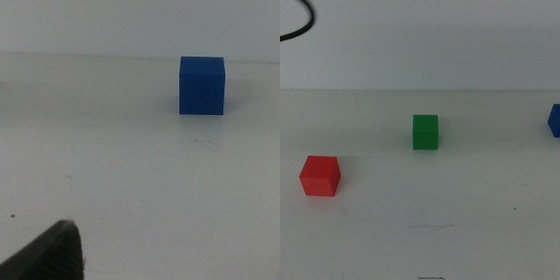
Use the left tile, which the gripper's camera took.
I'm curious how wide the blue cube located at (201, 84) is. Tell me briefly.
Probably around 1.9 inches.
Please report the distance between the lens and the blue cube located at (201, 84). Tell me briefly.
Close to 18.6 inches.
